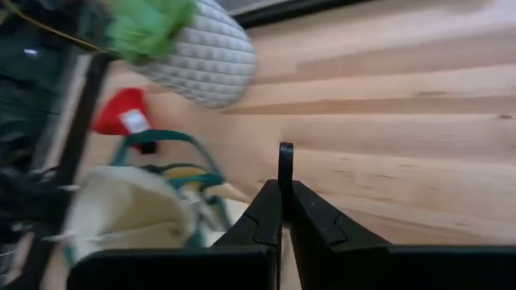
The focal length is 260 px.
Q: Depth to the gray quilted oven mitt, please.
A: Approx. 31.9 cm.
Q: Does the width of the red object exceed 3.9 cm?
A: Yes.
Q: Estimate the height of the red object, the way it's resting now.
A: Approx. 6.5 cm.
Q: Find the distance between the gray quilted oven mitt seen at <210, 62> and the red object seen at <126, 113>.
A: Approx. 18.9 cm.
